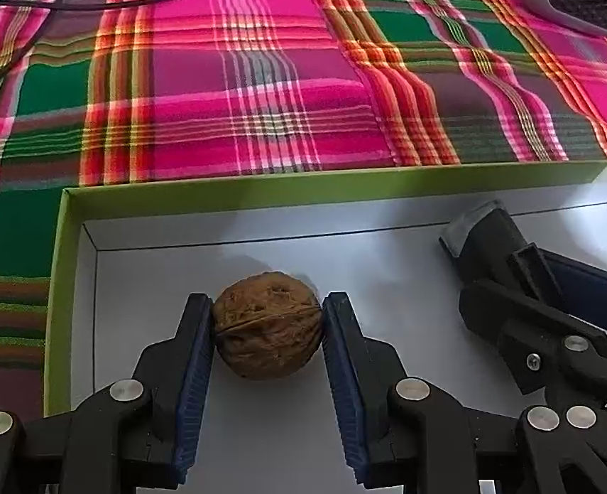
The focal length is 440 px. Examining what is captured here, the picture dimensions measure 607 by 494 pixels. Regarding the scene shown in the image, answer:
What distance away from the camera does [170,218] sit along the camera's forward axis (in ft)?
0.412

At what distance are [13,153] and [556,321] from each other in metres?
0.202

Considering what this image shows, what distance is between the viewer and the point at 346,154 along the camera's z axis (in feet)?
0.569

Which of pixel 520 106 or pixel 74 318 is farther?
pixel 520 106

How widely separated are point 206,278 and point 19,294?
6.5 centimetres

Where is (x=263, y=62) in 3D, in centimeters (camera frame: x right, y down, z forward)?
(-1.8, -8.7, 19.3)

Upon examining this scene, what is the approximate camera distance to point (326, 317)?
113 mm

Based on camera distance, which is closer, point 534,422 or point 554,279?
point 534,422

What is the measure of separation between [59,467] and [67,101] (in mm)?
157

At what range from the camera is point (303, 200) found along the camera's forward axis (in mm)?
130

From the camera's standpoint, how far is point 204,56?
0.190 meters

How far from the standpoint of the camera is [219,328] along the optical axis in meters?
0.109

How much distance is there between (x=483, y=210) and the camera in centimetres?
14.3

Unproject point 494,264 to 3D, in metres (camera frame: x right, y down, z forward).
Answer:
(0.063, 0.007, 0.134)

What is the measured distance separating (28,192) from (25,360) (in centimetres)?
6.5

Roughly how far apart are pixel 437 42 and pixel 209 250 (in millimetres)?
182

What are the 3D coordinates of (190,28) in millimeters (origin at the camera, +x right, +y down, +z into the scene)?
(-57, -112, 200)

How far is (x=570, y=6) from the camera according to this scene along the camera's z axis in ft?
0.846

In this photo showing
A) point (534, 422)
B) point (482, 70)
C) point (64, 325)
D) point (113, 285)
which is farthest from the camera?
point (482, 70)

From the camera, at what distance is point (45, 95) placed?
165 millimetres

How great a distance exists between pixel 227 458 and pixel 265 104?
0.454 ft

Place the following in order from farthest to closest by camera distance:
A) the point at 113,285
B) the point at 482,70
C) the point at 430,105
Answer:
the point at 482,70
the point at 430,105
the point at 113,285

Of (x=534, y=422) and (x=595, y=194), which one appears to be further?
(x=595, y=194)
